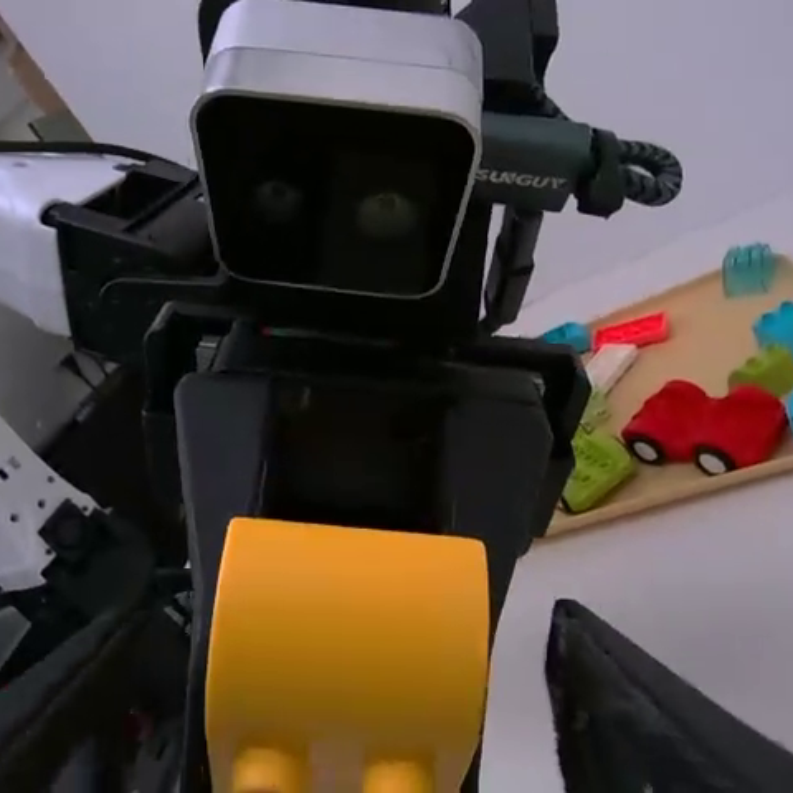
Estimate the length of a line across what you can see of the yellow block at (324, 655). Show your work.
Actual size ≈ 3.3 cm
Edges: (208, 655), (488, 655)
Apparent size = 488 - 208 = 280 px
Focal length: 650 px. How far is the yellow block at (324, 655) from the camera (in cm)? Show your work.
Distance from the camera = focal length · actual size / apparent size = 650 · 3.3 / 280 = 7.7 cm
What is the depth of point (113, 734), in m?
0.084
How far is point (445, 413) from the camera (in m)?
0.132
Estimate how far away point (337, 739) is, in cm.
7.8
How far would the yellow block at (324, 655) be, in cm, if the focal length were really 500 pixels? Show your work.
Distance from the camera = focal length · actual size / apparent size = 500 · 3.3 / 280 = 5.9 cm
